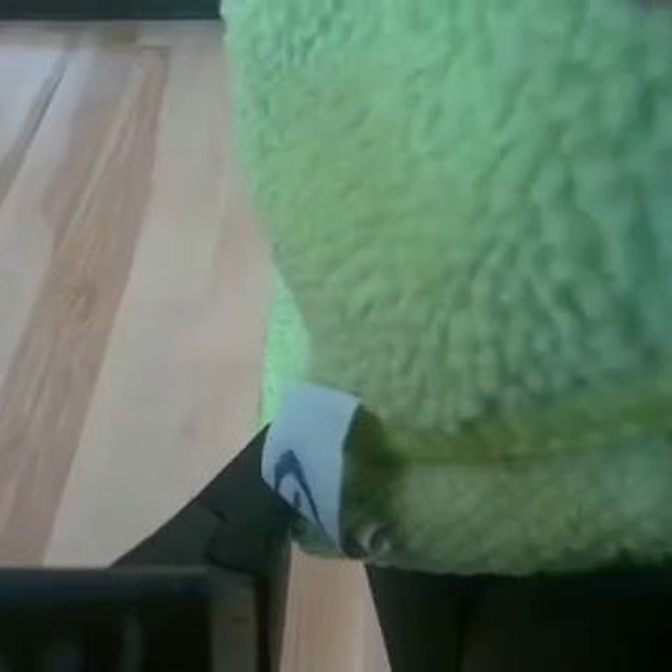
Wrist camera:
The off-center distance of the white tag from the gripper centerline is 0.8cm to the left.
